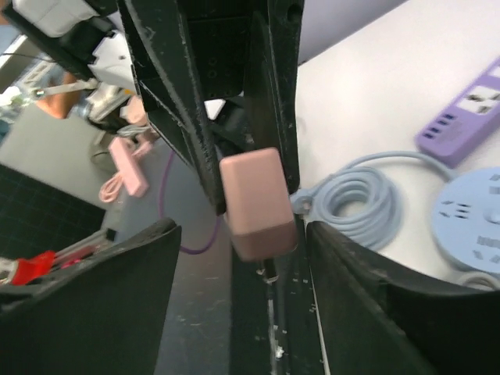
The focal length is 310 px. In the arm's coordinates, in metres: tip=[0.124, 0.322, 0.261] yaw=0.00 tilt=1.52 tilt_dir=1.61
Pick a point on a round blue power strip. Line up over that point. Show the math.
Round blue power strip: pixel (466, 211)
Spot straight below the gripper: (242, 223)
Offset right in the picture ≈ 0.102 m
Offset up in the picture ≈ 0.085 m
Picture right, in the arm's axes = (cos(yaw), sin(yaw)) = (cos(0.00), sin(0.00)) = (1.000, 0.000)
Picture up, in the arm's axes = (-sin(yaw), cos(yaw)) = (0.000, 1.000)
Move = offset right × picture right + offset up × picture up = 0.102 × (1.000, 0.000) + 0.085 × (0.000, 1.000) = (0.102, 0.085) m
New position = tip + move = (0.124, 0.322) + (0.102, 0.085) = (0.226, 0.407) m
Distance to move = √(0.102² + 0.085²) = 0.133 m
Already lined up (within 0.02 m)? 0.133 ≥ 0.02, so no
